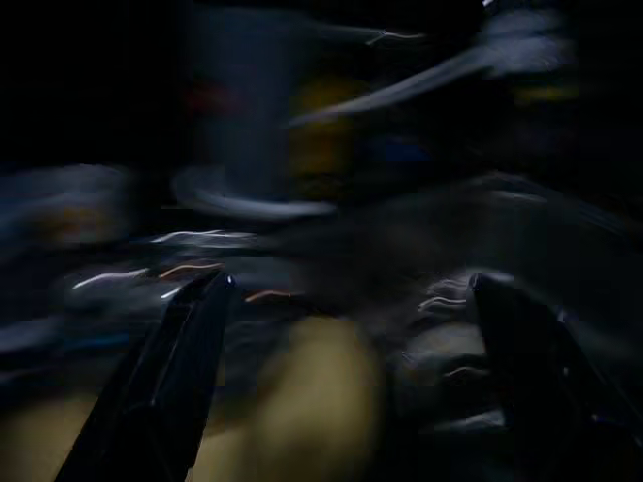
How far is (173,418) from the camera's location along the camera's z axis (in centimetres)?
7.0

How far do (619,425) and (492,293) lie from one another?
4.1cm

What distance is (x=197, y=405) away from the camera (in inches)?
3.21

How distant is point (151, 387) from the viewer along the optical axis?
0.218ft

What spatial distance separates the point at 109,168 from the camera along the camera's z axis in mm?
402

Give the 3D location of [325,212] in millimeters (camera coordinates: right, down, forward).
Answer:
(0, -28, 449)

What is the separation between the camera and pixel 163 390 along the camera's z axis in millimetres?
68

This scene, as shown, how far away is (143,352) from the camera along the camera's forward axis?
0.073 meters

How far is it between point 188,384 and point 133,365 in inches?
0.44

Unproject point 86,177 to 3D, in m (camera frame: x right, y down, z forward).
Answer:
(-0.228, -0.057, 0.388)

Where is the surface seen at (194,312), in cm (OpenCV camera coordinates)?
(-2.7, 1.5, 8.3)

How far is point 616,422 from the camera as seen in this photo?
0.202 ft

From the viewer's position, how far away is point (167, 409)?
6.8 cm

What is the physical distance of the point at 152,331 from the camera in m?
0.078
